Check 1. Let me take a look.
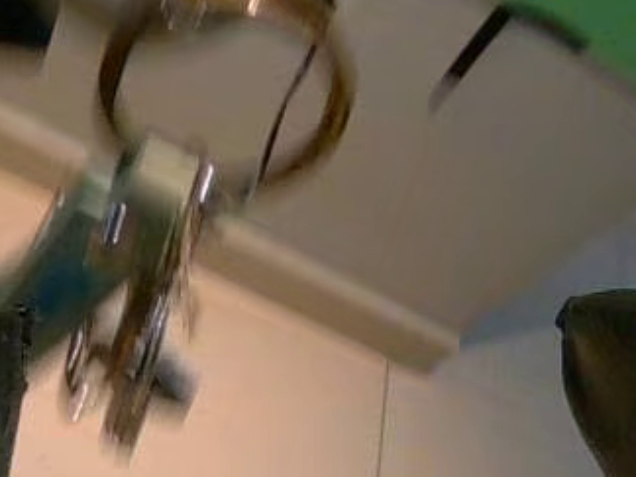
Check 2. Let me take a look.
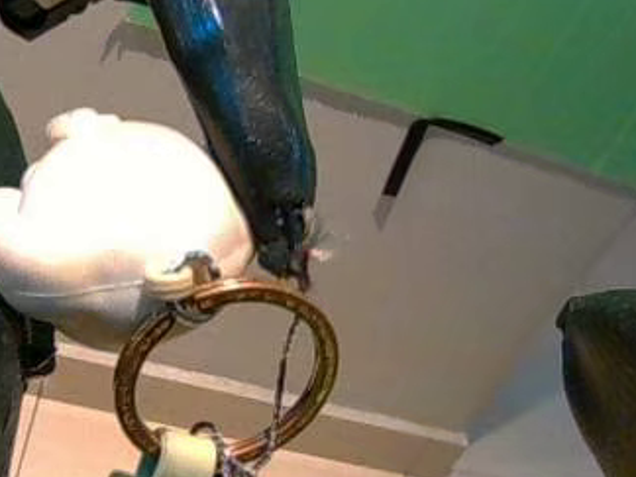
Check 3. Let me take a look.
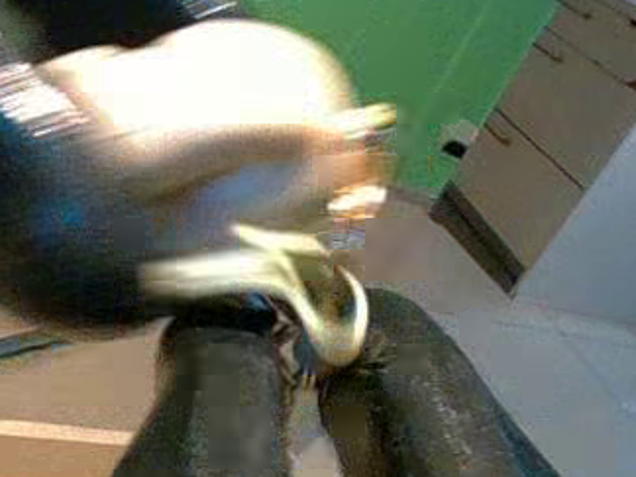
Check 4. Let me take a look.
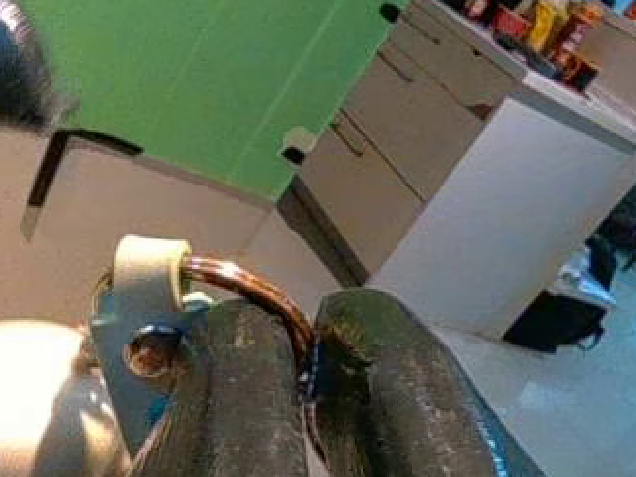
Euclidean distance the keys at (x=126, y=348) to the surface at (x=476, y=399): 0.046 meters
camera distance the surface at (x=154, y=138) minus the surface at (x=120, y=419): 0.751 meters
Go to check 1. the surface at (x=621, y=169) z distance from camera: 0.908 meters
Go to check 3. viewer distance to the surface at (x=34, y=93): 0.072 meters
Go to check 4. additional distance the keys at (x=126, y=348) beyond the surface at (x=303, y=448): 0.031 meters
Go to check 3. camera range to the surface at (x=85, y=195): 0.072 meters
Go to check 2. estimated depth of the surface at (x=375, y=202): 0.904 meters
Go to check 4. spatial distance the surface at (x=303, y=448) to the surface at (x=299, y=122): 0.861 meters
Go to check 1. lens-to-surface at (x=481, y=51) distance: 0.837 meters
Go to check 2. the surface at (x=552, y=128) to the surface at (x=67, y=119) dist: 0.808 meters
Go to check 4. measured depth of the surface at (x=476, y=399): 0.075 meters
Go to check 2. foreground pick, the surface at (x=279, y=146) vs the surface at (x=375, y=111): The surface at (x=279, y=146)
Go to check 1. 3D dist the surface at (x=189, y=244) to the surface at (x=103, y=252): 0.012 meters
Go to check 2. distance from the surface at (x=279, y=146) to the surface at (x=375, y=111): 0.747 meters
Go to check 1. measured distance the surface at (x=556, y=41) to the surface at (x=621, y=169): 0.175 meters
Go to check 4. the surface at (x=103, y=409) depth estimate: 0.108 meters
